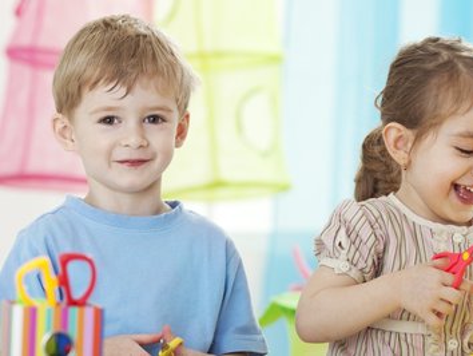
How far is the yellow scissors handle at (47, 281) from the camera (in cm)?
201.0
